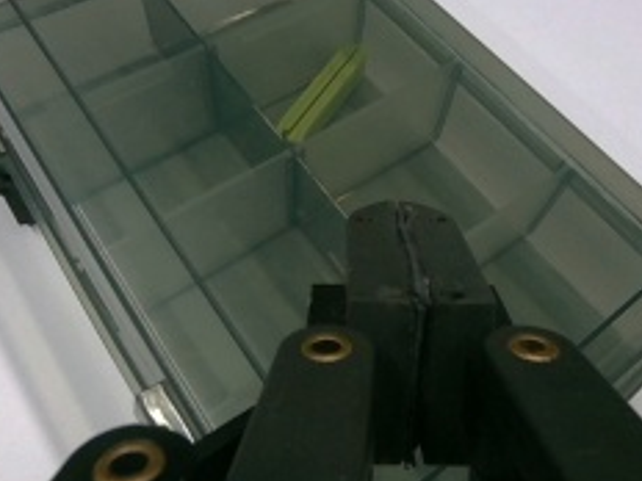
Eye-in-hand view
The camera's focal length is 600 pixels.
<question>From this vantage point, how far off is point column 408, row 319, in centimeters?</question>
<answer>7.9 cm</answer>
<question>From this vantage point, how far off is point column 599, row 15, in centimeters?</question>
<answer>26.4 cm</answer>
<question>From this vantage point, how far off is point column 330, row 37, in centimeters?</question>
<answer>21.7 cm</answer>
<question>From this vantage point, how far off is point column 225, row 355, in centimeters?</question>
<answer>18.1 cm</answer>
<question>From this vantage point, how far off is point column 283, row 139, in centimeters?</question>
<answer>16.9 cm</answer>
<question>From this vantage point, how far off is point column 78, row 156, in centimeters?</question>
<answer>18.7 cm</answer>
